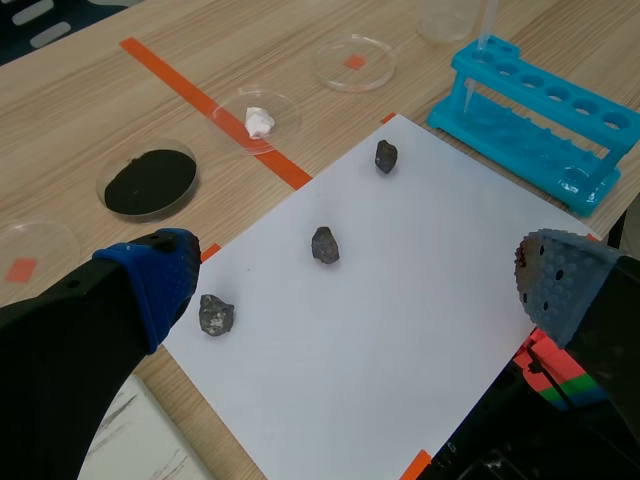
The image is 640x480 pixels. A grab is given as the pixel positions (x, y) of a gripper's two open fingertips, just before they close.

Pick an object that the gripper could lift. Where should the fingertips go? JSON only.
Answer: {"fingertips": [[212, 282], [222, 356]]}

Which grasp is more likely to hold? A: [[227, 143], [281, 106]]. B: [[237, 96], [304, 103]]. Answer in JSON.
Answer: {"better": "A", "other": "misses"}

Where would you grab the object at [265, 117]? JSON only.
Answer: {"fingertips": [[235, 130], [284, 121]]}

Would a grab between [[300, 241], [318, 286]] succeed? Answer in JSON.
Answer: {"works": false, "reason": "slips"}

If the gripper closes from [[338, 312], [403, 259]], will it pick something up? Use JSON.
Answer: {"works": false, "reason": "misses"}

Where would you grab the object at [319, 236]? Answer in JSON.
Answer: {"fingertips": [[299, 258], [347, 241]]}

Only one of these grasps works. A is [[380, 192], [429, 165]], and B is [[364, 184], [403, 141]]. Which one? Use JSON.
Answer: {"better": "B", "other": "misses"}

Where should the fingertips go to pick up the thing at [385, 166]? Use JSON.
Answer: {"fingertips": [[363, 159], [407, 165]]}

